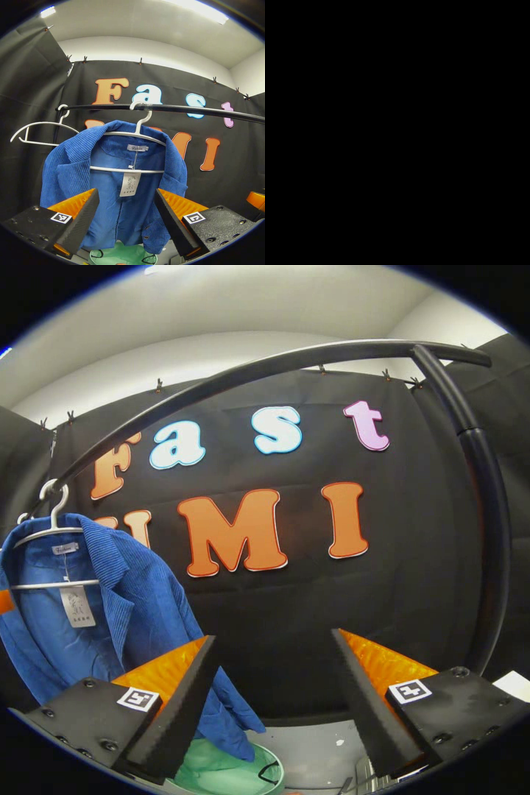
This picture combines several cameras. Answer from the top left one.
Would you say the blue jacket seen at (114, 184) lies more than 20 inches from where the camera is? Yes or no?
No.

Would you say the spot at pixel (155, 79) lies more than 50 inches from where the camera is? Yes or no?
No.

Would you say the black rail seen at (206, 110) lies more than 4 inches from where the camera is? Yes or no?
Yes.

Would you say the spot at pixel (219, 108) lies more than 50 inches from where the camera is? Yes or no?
No.

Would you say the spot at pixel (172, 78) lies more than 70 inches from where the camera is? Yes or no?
No.

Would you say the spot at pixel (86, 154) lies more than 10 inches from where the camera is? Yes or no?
No.

